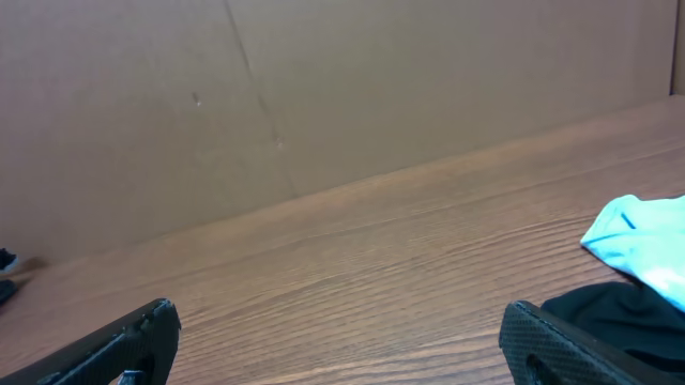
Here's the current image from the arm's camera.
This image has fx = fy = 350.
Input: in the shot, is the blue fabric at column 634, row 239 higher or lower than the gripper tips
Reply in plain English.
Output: The blue fabric at column 634, row 239 is higher in the shot.
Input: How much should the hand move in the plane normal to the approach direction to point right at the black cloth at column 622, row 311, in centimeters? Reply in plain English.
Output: To center the black cloth at column 622, row 311 on the tool axis, the gripper moves 21.5 centimeters to the right and 12.2 centimeters down.
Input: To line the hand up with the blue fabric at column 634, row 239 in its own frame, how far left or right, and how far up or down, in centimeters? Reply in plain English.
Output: To line the gripper up with the blue fabric at column 634, row 239 in its own frame, it should move 26.6 centimeters to the right and 9.8 centimeters down.
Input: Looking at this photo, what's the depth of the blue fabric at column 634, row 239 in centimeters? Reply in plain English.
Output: The blue fabric has a depth from the camera of 31.1 centimeters.
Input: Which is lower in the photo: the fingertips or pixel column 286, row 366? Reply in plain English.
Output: In the photo, pixel column 286, row 366 appears lower than the fingertips.
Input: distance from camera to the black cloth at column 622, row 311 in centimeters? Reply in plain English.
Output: The z-distance from the camera to the black cloth at column 622, row 311 is 26.2 centimeters.
